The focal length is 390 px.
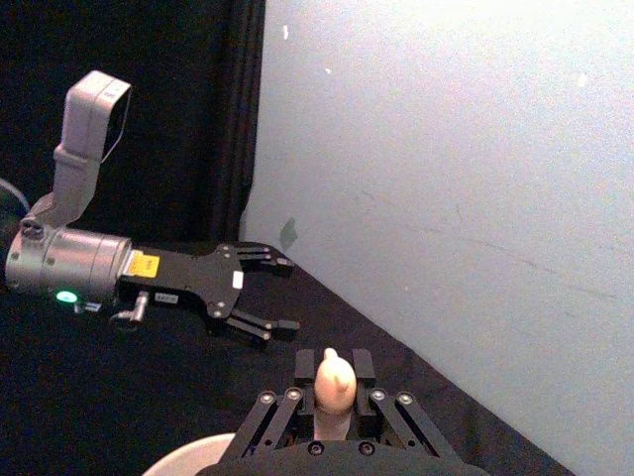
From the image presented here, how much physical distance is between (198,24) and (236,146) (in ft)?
0.889

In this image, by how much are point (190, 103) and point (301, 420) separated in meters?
0.883

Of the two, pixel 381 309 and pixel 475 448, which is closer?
pixel 475 448

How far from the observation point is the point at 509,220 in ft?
1.410

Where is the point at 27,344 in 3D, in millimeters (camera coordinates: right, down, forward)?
(-306, 113, 411)

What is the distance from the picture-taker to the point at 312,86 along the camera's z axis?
2.431ft

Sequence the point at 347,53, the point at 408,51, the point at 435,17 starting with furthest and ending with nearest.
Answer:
the point at 347,53
the point at 408,51
the point at 435,17

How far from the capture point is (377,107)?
59.7 cm

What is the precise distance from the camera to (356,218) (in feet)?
2.119

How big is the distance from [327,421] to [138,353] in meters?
0.355

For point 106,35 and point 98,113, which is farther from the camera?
point 106,35

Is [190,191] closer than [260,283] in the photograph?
No

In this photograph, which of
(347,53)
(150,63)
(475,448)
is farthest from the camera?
(150,63)

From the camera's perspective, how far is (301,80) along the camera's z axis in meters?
0.773

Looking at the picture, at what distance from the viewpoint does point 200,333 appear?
1.606ft

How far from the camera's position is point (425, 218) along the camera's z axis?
20.76 inches

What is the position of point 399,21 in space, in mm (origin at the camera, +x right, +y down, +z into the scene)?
(122, -312, 556)

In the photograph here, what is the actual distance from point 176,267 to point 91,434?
15.5 cm

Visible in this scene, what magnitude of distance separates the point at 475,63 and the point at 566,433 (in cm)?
41.3

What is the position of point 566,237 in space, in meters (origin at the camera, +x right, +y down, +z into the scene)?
(0.249, -0.001, 0.382)

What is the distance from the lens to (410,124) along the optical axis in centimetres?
54.5

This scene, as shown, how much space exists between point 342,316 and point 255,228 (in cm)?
43.1

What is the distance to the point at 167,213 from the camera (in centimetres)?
92.6
